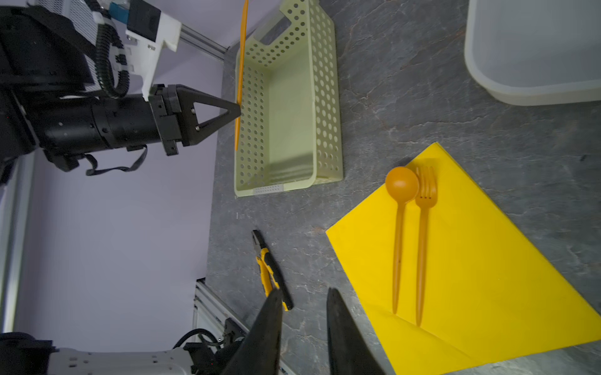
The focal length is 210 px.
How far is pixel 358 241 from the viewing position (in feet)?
1.034

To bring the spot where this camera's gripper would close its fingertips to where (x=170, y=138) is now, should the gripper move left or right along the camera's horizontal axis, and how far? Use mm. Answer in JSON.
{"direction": "left", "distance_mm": 157}

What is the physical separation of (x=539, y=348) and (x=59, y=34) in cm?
52.5

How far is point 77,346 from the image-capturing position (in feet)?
1.698

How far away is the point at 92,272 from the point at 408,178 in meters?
0.742

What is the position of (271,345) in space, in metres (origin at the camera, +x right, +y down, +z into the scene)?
(-0.010, 0.048, 0.066)

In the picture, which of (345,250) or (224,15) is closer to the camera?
(345,250)

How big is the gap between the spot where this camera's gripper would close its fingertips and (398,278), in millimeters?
226

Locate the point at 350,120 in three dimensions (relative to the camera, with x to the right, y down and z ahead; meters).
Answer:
(0.075, -0.092, 0.342)

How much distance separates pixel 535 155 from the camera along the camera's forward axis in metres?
0.199

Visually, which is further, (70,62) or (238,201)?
(238,201)

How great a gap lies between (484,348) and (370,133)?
26.2 cm

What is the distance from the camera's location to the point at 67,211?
490 mm

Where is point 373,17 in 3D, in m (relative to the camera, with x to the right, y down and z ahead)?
(0.108, -0.237, 0.327)

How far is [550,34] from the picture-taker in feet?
0.643

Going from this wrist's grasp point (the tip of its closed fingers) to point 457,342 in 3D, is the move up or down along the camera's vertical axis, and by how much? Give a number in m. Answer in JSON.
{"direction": "down", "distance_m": 0.114}

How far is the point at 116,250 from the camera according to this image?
1.821ft

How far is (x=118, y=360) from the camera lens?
0.308m

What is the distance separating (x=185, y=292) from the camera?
26.72 inches

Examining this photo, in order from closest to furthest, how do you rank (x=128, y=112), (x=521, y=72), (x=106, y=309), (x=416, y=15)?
(x=521, y=72)
(x=128, y=112)
(x=416, y=15)
(x=106, y=309)

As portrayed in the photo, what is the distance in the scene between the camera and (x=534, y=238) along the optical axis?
7.73 inches

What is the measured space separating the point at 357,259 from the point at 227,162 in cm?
46.8

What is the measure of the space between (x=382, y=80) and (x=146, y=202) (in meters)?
0.657

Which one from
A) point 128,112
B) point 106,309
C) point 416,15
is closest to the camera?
point 128,112

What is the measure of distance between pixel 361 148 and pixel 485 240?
18.0 cm

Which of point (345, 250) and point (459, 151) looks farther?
point (345, 250)

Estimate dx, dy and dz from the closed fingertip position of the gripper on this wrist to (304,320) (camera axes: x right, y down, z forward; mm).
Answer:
(2, 185, 283)
